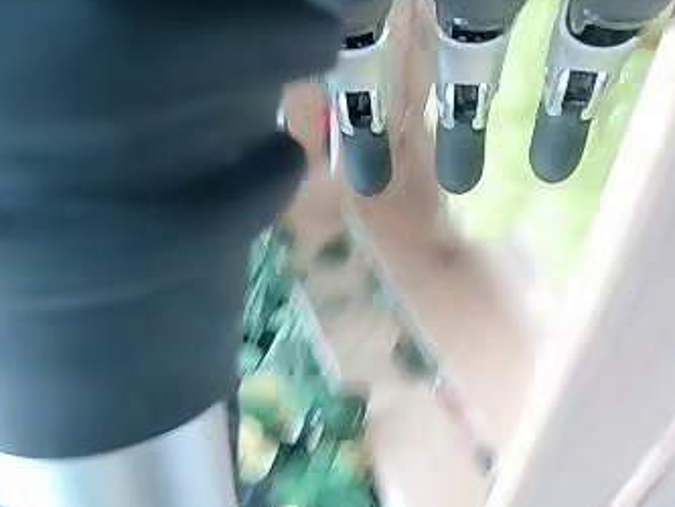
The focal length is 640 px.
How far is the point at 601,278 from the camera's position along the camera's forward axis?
11.5 centimetres

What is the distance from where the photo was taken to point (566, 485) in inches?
6.98

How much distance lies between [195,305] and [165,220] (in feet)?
0.048

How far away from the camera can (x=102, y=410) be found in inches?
3.25

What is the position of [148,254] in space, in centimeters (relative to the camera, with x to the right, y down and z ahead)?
(-2.0, 0.0, 6.9)

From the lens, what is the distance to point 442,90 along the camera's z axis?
0.152 metres

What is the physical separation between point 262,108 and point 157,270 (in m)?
0.021

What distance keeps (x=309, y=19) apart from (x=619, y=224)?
67mm

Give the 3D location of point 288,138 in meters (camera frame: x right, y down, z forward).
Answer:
(-0.006, -0.013, 0.078)

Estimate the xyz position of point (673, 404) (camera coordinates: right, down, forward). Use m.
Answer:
(0.088, 0.039, 0.160)

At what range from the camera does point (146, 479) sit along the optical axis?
3.67 inches

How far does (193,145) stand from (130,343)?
0.087 feet

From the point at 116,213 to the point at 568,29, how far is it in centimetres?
8.7

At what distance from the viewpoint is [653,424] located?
166 millimetres

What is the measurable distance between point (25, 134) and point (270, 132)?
0.082ft

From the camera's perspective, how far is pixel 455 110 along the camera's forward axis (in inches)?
6.02

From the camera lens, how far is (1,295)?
6.9 cm

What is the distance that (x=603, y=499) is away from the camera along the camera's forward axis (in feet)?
0.640
